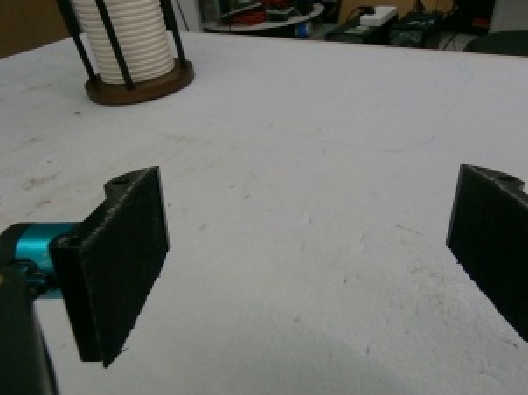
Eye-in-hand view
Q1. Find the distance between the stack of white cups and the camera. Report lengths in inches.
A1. 13.0 inches

